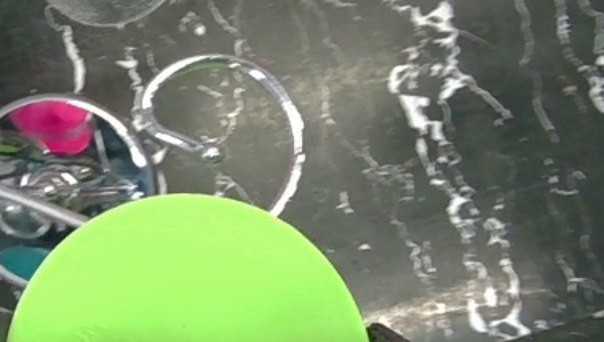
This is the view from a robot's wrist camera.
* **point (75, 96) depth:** 478 millimeters
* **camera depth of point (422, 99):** 531 millimeters
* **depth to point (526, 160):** 538 millimeters
